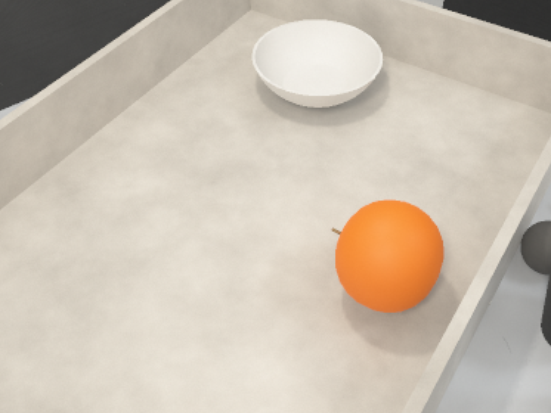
- How far is the bowl near 316,62 located from point 231,357? A rough figure will do.
- about 36 cm
- Tell me the distance from the camera to point 0,298. A rough figure will do.
- about 56 cm
- how far away is the ball near 541,245 from the camera in this shot
A rough figure will do.
- about 54 cm
- For this image, is the camera closer to point 336,199 or not, when compared with point 415,96?
- yes
- How far off is the bowl near 316,62 from whoever took this picture? A rough figure will do.
- about 75 cm
- Point 482,8 or point 231,357: which one is farther away from the camera?
- point 482,8
